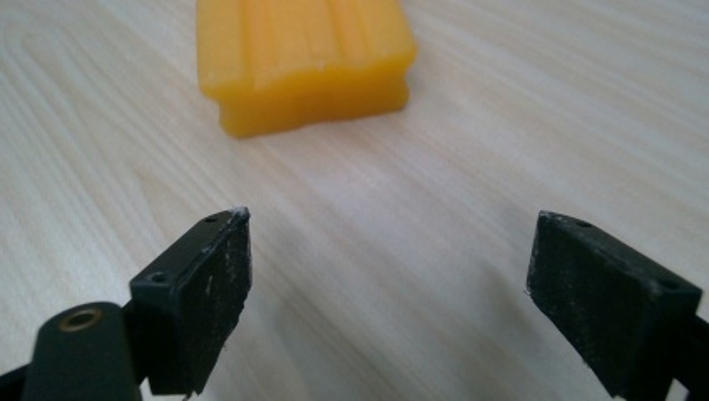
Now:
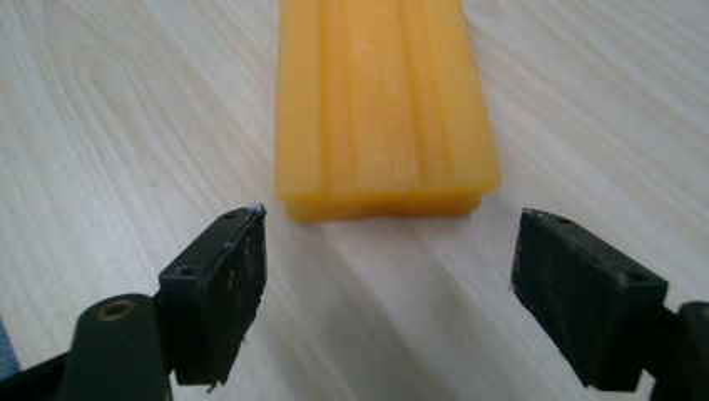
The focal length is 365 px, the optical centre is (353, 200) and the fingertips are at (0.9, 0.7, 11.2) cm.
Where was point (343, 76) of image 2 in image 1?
out of view
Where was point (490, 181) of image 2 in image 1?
[407, 51]
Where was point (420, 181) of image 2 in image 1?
[338, 55]
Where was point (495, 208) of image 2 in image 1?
[432, 102]
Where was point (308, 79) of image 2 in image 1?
out of view
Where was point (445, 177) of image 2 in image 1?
[362, 50]
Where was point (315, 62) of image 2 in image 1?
out of view
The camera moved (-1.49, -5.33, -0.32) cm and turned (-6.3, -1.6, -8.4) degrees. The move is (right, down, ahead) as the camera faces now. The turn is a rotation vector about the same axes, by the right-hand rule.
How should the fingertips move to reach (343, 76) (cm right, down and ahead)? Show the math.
In image 1: out of view, so can't triangulate
Estimated depth ≈ 13.0 cm
Right of the camera = (x - centre x) · depth / focal length = (343 - 353) · 13.0 / 365 = -0.4 cm
Down from the camera = (y - centre y) · depth / focal length = (76 - 200) · 13.0 / 365 = -4.4 cm
From the fingertips = (right, down, depth) - fingertips = (-0.4, -4.4, 13.0) - (0.9, 0.7, 11.2) = (-1.3, -5.1, 1.8) cm
Would closing now pinch that exact spot? no
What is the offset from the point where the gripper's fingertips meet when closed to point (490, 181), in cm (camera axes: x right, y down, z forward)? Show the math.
In image 1: (407, 51)
Lens distortion: small
Corrected for the turn = (407, 51) rotated by (6.3, 1.6, 8.4) degrees = (446, 12)
Shift in y = 12 - 181 = -169 px
Pixels from centre = 12 - 200 = -188 px
Depth = (focal length · move down - pixels from centre · move ahead) / shift = (365 · (-5.33) - (-188) · (-0.32)) / (-169) = (-1945.45 - 60.16) / (-169) = -2005.61 / (-169) = 11.9 cm
Right of the camera = (x - centre x) · depth / focal length = (490 - 353) · 11.9 / 365 = 4.5 cm
Down from the camera = (y - centre y) · depth / focal length = (181 - 200) · 11.9 / 365 = -0.6 cm
From the fingertips = (right, down, depth) - fingertips = (4.5, -0.6, 11.9) - (0.9, 0.7, 11.2) = (3.6, -1.3, 0.7) cm
Would closing now pinch that exact spot? maybe
